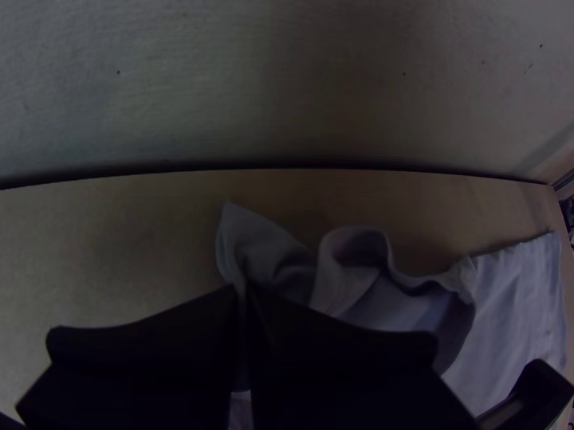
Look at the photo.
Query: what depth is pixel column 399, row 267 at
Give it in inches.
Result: approximately 6.3 inches
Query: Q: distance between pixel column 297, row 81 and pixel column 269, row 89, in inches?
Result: approximately 0.5 inches
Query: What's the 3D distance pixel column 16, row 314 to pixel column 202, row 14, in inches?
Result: approximately 6.1 inches
